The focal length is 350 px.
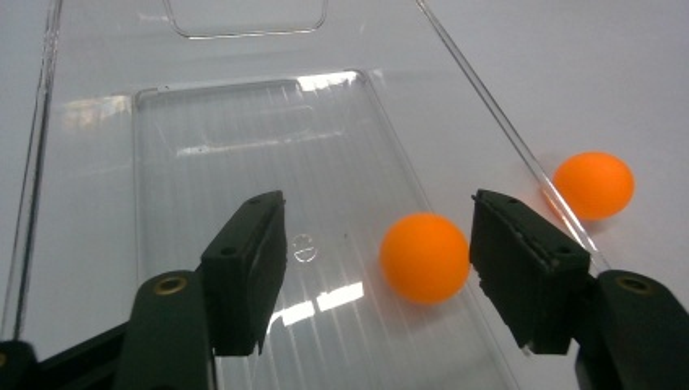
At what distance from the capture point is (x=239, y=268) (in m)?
0.068

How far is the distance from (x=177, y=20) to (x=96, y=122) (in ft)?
0.350

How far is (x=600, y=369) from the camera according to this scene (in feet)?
0.188

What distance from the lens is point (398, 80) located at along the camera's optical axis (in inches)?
10.28

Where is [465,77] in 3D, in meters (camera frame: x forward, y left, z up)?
(0.275, -0.094, 0.092)

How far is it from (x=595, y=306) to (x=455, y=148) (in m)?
0.181

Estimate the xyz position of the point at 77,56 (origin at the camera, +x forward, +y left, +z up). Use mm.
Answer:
(228, 175, 91)

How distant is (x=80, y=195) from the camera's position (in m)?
0.179

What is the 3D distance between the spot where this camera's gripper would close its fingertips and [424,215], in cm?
5.8

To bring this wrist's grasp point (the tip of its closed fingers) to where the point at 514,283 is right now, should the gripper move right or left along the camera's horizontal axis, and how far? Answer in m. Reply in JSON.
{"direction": "right", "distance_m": 0.029}

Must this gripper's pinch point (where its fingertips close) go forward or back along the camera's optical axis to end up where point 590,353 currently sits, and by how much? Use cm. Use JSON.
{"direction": "back", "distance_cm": 5.2}

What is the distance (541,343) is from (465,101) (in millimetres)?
218

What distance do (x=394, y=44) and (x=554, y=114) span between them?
0.136 metres

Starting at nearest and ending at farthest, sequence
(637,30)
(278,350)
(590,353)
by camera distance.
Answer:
1. (590,353)
2. (278,350)
3. (637,30)

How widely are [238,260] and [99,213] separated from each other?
0.148 metres

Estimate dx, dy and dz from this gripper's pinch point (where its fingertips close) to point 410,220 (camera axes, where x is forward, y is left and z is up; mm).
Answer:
(50, -21, -4)

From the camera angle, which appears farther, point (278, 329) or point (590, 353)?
point (278, 329)

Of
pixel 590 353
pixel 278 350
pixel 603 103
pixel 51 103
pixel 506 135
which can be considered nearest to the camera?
pixel 590 353

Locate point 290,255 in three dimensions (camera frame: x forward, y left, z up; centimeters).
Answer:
(17.6, 2.7, -3.0)

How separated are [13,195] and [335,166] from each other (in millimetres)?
167

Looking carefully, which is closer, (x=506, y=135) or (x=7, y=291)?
(x=7, y=291)

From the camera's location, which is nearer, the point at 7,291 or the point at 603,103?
the point at 7,291

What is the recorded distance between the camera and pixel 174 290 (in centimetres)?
6.6

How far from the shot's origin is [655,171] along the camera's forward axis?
252 mm

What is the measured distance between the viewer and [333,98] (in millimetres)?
240

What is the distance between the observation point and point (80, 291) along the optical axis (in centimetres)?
15.6

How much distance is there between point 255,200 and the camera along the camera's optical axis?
9.6 cm
